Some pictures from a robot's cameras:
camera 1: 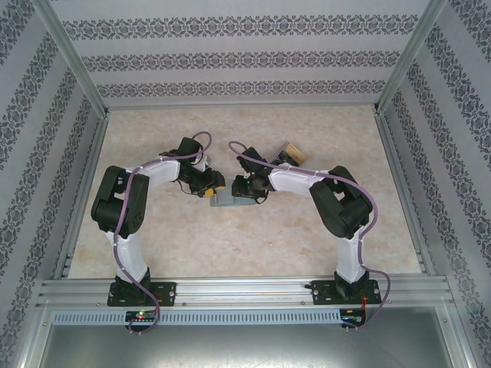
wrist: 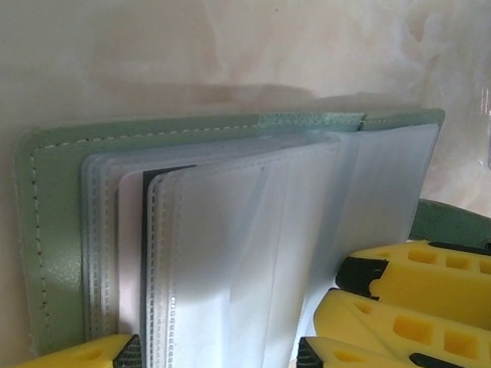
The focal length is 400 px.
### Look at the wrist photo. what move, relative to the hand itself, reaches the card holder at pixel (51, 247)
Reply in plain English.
For the jaws to reach the card holder at pixel (51, 247), they need to travel 1.4 in left, 1.2 in up and 0.0 in forward.

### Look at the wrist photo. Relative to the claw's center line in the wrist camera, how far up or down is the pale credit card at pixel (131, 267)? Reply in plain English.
On the wrist cam picture, the pale credit card at pixel (131, 267) is away from where the fingers aim, vertically, by 0.9 in up.

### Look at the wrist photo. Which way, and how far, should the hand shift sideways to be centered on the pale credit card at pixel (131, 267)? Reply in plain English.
In the left-right direction, the pale credit card at pixel (131, 267) is displaced from the claw by 0.7 in left.

